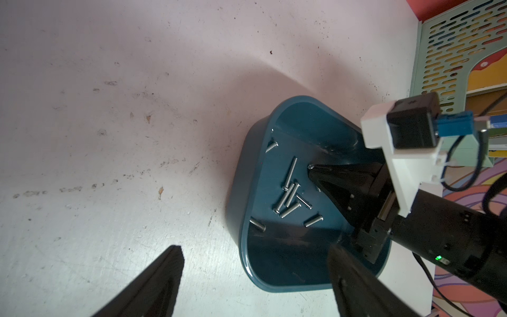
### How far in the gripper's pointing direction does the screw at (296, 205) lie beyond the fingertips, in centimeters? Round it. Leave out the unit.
12

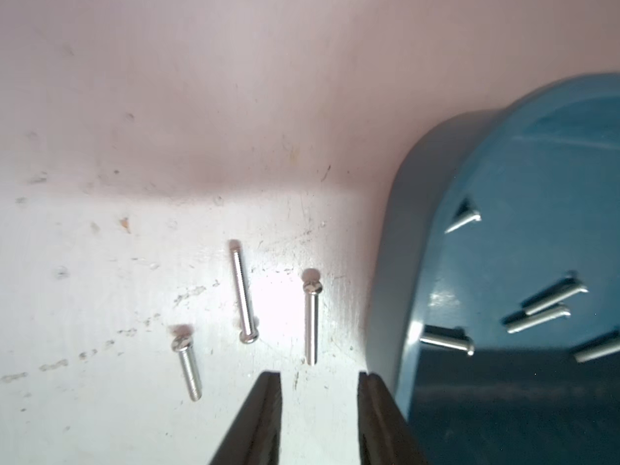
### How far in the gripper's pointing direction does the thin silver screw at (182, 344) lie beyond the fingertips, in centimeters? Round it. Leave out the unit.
5

